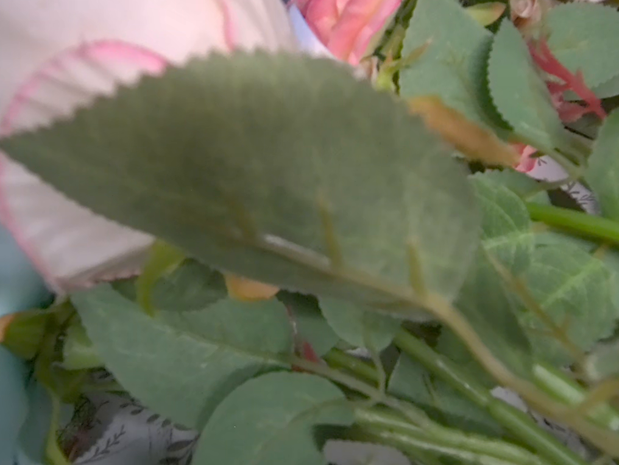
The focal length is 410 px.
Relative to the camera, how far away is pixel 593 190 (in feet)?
0.384

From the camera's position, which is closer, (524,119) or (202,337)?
(202,337)

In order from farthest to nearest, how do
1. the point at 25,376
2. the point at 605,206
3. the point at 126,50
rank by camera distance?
the point at 605,206, the point at 25,376, the point at 126,50

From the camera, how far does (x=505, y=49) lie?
0.440 ft

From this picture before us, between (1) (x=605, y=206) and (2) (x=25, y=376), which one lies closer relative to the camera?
(2) (x=25, y=376)

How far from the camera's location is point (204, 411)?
89 mm

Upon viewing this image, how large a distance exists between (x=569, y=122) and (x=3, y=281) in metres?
0.158

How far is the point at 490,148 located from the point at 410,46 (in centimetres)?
3.7

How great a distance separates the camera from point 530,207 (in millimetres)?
121

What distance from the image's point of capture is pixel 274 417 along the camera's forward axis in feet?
0.291

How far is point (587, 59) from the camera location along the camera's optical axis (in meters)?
0.165

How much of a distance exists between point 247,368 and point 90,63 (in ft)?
0.211

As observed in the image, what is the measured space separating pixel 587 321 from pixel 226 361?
0.096m

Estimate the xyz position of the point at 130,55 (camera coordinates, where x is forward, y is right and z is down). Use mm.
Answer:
(59, -26, -23)

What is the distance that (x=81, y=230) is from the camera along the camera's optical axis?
0.065 m

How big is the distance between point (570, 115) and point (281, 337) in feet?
0.365

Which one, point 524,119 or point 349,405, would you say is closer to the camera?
point 349,405

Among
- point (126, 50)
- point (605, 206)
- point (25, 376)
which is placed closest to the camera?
point (126, 50)

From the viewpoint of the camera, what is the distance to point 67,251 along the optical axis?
65 millimetres

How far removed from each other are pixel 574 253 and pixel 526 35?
0.084 meters

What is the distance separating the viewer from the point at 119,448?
0.132m

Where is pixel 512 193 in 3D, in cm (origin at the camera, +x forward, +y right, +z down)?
(12.0, 5.4, -0.9)

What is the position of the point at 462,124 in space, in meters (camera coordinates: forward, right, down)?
(0.127, 0.043, -0.028)
